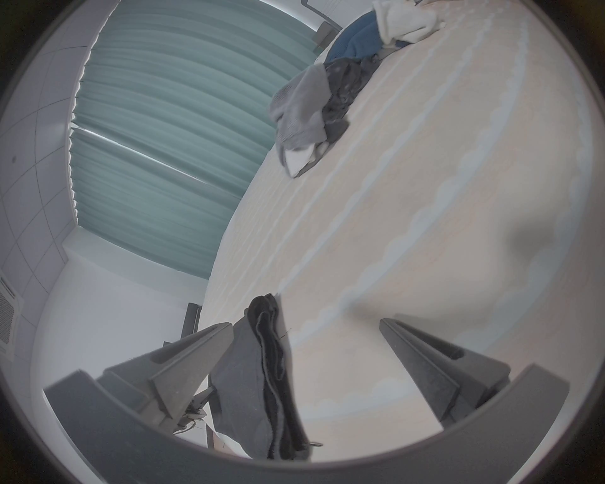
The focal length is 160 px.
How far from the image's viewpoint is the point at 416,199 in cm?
10.6

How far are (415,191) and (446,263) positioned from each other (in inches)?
2.40

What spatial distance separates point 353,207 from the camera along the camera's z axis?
0.162 metres

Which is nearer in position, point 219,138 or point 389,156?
point 389,156

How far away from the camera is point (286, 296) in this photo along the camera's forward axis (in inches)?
8.04

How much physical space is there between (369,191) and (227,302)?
0.482 metres

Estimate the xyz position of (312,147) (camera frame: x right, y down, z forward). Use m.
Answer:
(0.016, -0.157, 0.249)

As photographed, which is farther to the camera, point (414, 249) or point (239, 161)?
point (239, 161)

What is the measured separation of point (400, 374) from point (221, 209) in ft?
6.342

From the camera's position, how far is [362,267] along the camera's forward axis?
0.420 ft

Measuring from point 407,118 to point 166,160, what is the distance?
1900mm

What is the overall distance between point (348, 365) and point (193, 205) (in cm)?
200.4

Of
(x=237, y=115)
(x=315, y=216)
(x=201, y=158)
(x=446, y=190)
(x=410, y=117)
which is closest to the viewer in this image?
(x=446, y=190)

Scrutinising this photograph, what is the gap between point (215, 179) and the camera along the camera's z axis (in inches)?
57.22

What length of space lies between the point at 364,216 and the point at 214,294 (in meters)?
0.817

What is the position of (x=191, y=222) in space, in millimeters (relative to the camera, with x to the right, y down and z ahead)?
(-1323, -236, 1722)

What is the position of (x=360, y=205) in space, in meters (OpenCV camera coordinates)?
(0.057, -0.036, 0.155)

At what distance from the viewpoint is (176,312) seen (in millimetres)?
2051

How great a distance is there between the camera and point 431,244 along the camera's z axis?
0.088 m

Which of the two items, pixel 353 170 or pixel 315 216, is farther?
pixel 315 216

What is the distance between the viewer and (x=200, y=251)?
204.2 cm

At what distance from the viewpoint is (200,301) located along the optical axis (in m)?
2.179

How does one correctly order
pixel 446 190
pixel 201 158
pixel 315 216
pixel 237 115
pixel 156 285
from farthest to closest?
pixel 156 285, pixel 201 158, pixel 237 115, pixel 315 216, pixel 446 190
